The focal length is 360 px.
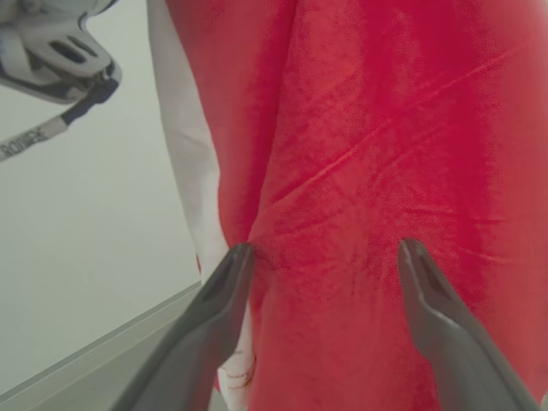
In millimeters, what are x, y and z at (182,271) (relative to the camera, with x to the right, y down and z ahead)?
(-217, 157, 877)

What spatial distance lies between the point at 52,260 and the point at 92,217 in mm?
99

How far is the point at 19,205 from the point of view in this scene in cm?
62.9

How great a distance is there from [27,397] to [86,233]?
329 mm

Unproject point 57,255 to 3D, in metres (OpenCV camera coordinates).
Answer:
(-0.386, 0.091, 0.685)

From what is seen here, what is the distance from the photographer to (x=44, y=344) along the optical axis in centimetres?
71.2

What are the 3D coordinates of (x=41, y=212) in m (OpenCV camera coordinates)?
(-0.391, 0.013, 0.651)

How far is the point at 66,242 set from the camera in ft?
2.263

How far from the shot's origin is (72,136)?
65.2 cm

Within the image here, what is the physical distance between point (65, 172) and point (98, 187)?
0.193ft

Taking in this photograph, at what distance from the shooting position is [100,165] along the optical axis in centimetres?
69.1

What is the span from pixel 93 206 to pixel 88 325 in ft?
0.829

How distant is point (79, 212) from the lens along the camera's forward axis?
691 mm

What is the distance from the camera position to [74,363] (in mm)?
761

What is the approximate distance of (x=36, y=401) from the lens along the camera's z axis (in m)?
0.719

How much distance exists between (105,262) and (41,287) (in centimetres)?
11.1

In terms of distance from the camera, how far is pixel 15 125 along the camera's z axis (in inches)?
23.41

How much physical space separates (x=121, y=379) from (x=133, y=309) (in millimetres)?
146
